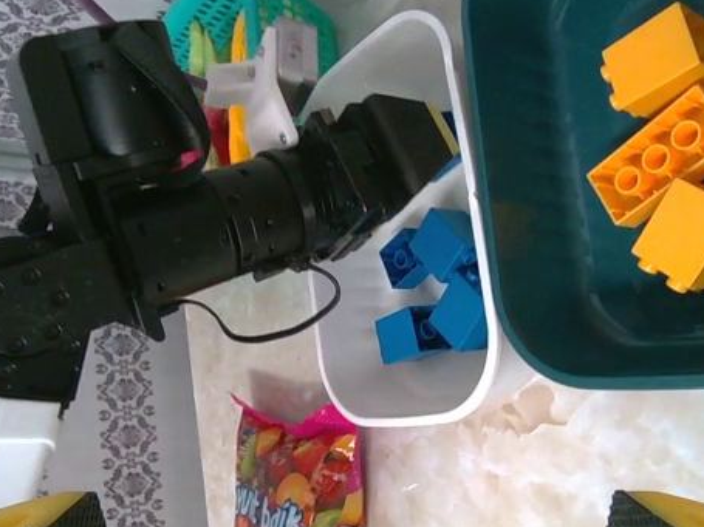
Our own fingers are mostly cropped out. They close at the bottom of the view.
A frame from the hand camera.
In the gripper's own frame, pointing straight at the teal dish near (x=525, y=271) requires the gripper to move down.
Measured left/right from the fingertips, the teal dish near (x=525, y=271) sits 4 inches to the right.
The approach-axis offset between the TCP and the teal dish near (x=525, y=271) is 9 inches.
